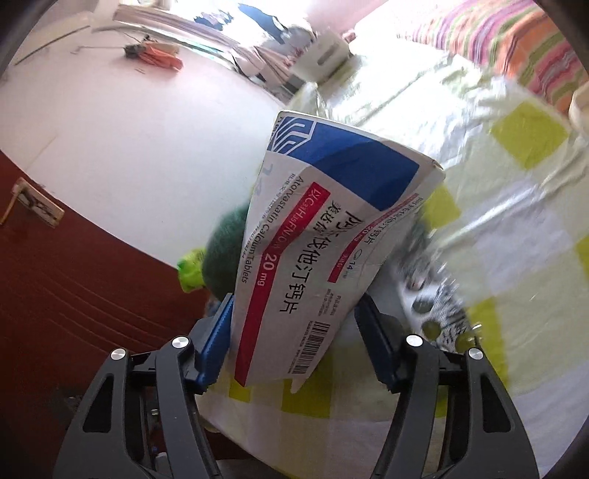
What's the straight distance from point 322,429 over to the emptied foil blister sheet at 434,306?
About 0.111 metres.
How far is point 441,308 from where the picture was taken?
About 0.101 metres.
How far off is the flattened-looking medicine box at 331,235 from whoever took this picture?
About 0.080 metres.
